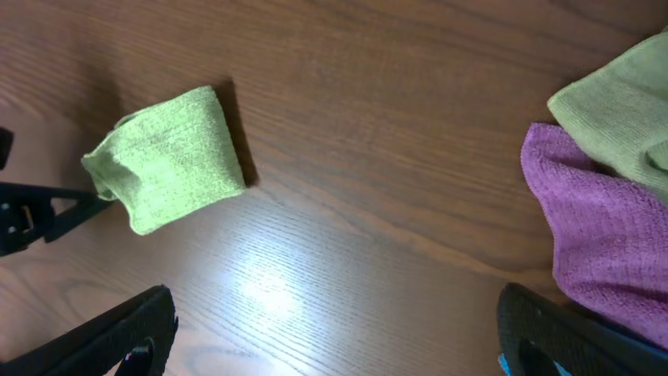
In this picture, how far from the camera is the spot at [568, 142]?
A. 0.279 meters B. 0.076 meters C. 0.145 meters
A.
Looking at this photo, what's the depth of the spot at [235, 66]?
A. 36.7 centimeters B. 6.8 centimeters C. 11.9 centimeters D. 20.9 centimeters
A.
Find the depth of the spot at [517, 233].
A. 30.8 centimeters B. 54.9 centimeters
A.
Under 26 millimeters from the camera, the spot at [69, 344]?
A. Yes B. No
B.
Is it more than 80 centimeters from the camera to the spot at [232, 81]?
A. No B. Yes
A.
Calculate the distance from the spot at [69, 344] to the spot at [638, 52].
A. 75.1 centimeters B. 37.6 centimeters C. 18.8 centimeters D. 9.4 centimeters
B.
